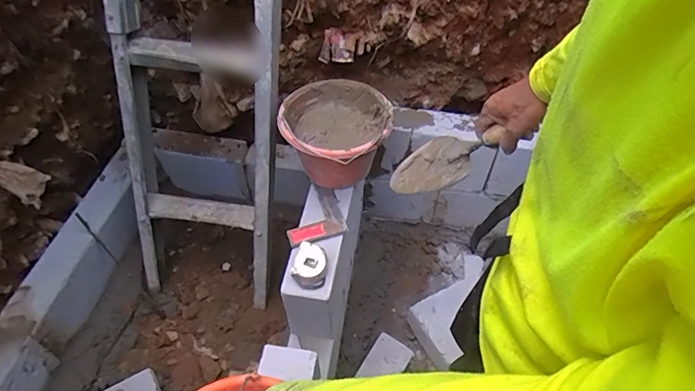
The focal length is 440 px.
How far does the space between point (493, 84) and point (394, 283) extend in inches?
25.54

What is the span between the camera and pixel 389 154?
48.83 inches

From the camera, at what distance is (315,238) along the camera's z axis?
37.09 inches

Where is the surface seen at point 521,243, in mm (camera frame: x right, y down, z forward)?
(140, 38, 356)

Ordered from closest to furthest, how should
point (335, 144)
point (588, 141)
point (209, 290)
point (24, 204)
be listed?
1. point (588, 141)
2. point (335, 144)
3. point (24, 204)
4. point (209, 290)

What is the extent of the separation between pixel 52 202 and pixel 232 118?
21.82 inches

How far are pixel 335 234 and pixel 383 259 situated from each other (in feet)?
1.627

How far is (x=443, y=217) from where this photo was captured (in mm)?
1433

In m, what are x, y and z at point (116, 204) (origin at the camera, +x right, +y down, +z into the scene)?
(-0.690, 0.028, 1.325)

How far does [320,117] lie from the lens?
1.051 m

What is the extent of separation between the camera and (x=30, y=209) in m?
1.169

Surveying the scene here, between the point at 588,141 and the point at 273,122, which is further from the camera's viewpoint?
the point at 273,122

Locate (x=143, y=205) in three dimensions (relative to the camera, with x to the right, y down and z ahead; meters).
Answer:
(-0.539, 0.028, 1.169)

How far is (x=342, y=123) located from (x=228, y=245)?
67.8 centimetres

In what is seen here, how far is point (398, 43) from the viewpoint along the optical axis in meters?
1.189

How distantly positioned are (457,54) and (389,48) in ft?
0.601

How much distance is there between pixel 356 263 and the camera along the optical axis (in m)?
1.384

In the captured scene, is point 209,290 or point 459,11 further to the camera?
point 209,290

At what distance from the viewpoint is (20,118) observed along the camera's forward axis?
108.1cm

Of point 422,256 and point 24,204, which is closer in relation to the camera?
point 24,204

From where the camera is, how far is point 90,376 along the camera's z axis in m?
1.194

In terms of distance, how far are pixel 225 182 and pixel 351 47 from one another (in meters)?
0.612

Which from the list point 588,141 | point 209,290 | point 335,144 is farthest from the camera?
point 209,290
